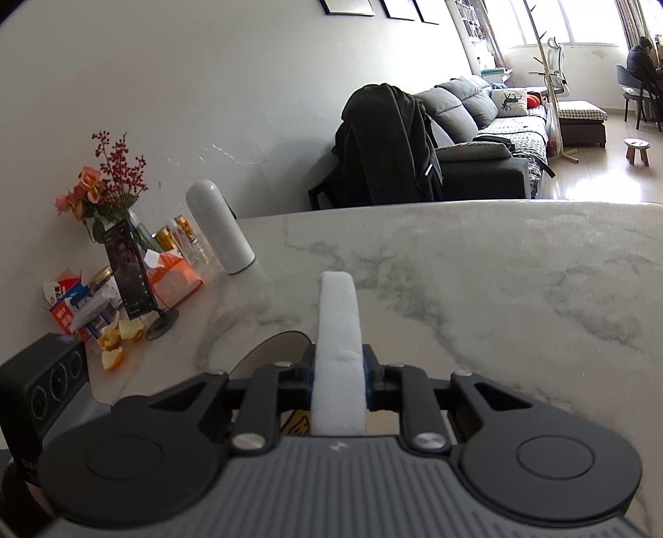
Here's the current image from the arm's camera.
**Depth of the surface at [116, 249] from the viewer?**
441 millimeters

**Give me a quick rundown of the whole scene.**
A black gripper is over a marble-look table, with a long white object upright between its jaws. On the left of the table are flowers, a white bottle, a phone on a stand, orange peel and some small packages. Behind it is a bright living room with a grey sofa, a dark jacket over a chair, and a person sitting near the windows.

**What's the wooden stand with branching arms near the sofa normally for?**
It's normally used for hanging coats, hats and bags.

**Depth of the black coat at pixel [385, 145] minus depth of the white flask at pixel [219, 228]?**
455 millimeters

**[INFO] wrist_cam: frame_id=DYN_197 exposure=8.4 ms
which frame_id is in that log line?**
The frame_id is DYN_197.

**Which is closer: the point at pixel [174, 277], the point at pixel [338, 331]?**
the point at pixel [338, 331]

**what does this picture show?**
It shows a gripper's view across a marble-patterned table into a living room with a grey sofa.

